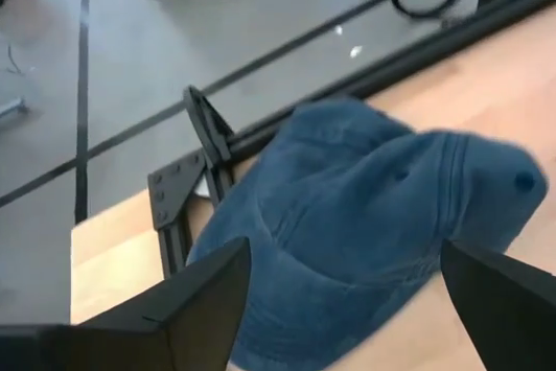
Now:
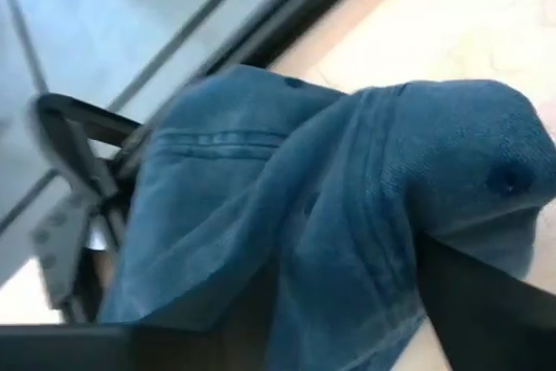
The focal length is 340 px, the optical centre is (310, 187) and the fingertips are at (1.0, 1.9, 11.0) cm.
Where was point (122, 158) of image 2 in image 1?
[237, 139]
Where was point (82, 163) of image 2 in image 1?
[210, 134]
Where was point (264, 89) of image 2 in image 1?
[363, 114]
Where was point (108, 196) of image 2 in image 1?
[224, 160]
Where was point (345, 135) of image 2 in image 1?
[429, 149]
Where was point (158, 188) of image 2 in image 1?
[288, 152]
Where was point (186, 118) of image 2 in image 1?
[310, 120]
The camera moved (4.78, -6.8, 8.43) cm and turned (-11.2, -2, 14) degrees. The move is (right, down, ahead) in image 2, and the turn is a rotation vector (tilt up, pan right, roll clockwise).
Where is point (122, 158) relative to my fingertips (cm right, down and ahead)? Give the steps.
In image 1: (237, 139)
Lens distortion: small
Without the rotation = (237, 139) rotated by (11.2, 2, -14) degrees = (228, 89)
Disparity in x = 228 - 122 = 106 px
Pixels from centre = 228 - 310 = -82 px
Depth = (focal length · move right - pixels from centre · move ahead) / disparity = (340 · 4.78 - (-82) · 8.43) / 106 = (1625.2 - (-691.26)) / 106 = 2316.46 / 106 = 21.9 cm
Right of the camera = (x - centre x) · depth / focal length = (122 - 310) · 21.9 / 340 = -12.1 cm
Down from the camera = (y - centre y) · depth / focal length = (158 - 187) · 21.9 / 340 = -1.9 cm
Offset = (right, down, depth) - fingertips = (-12.1, -1.9, 21.9) - (1.0, 1.9, 11.0) = (-13.1, -3.8, 10.9) cm
Is that point where the fingertips would close? no
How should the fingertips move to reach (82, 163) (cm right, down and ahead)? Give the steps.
In image 1: (210, 134)
Lens distortion: small
Without the rotation = (210, 134) rotated by (11.2, 2, -14) degrees = (200, 90)
Disparity in x = 200 - 82 = 118 px
Pixels from centre = 200 - 310 = -110 px
Depth = (focal length · move right - pixels from centre · move ahead) / disparity = (340 · 4.78 - (-110) · 8.43) / 118 = (1625.2 - (-927.3)) / 118 = 2552.5 / 118 = 21.6 cm
Right of the camera ≈ -14.6 cm
Down from the camera ≈ -1.5 cm
Offset = (right, down, depth) - fingertips = (-14.6, -1.5, 21.6) - (1.0, 1.9, 11.0) = (-15.6, -3.4, 10.6) cm
Is that point where the fingertips would close? no
